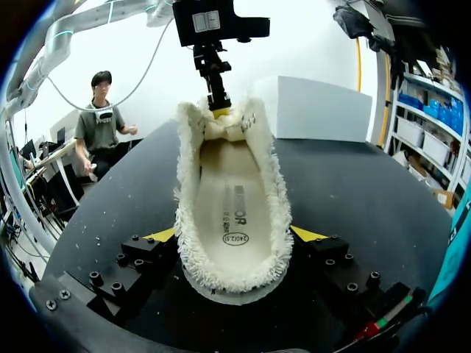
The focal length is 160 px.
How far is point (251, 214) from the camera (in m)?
0.116
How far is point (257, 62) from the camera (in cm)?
117.9
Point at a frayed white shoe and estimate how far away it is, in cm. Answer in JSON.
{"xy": [232, 222], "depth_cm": 11.1}
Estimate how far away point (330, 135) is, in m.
0.328
